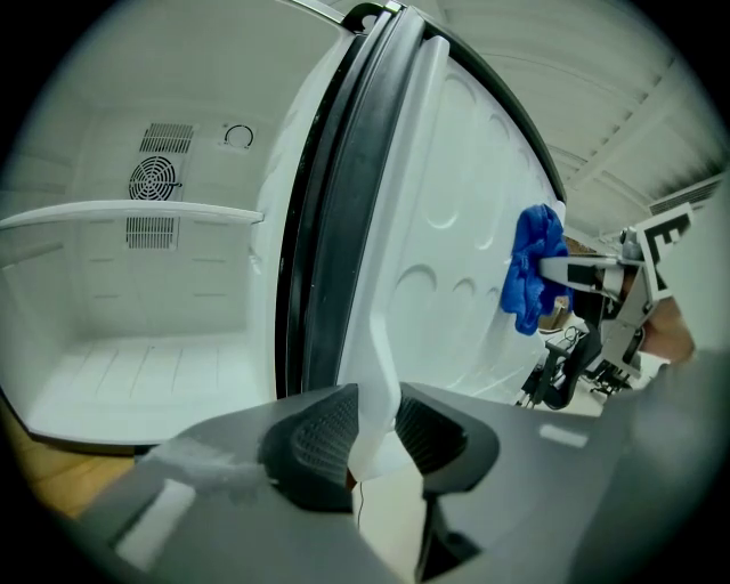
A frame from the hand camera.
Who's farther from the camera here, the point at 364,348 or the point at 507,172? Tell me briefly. My answer is the point at 507,172.
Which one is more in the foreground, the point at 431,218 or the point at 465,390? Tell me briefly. Should be the point at 431,218.
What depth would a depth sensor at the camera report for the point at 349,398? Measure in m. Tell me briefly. Somewhere near 0.098m.
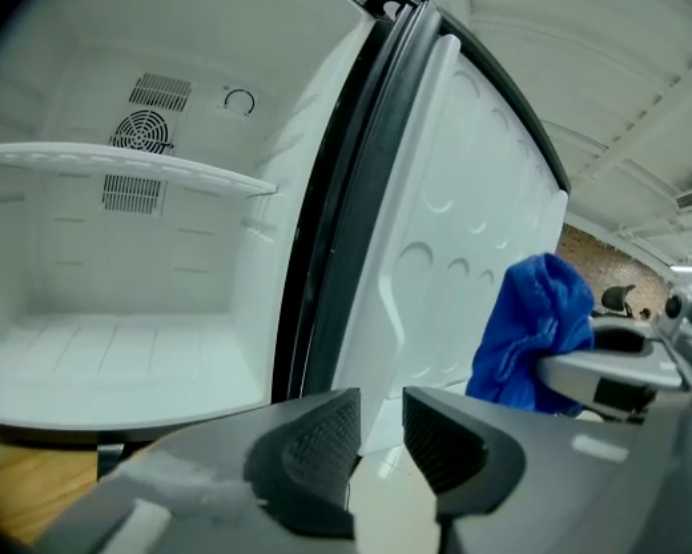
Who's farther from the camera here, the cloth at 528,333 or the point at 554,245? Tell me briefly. My answer is the point at 554,245.
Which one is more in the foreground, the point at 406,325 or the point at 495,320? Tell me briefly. Should be the point at 495,320.
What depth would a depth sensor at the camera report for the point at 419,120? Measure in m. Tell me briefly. Somewhere near 0.114m.
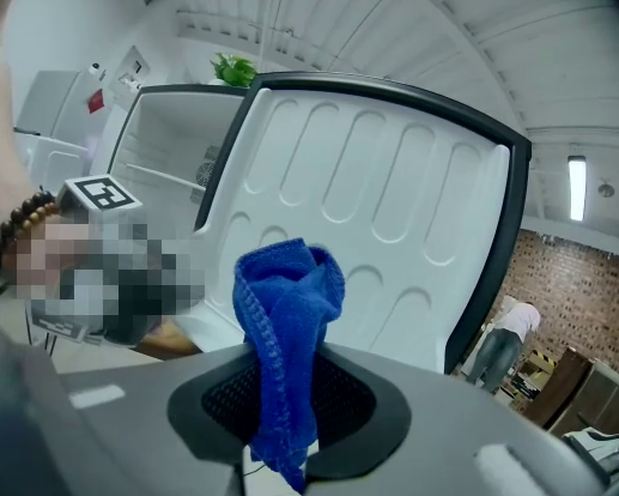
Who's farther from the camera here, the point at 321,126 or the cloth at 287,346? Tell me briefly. My answer is the point at 321,126.
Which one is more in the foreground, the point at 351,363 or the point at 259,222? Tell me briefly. Should be the point at 351,363.
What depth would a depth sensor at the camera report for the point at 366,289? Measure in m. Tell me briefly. Somewhere near 0.197m.
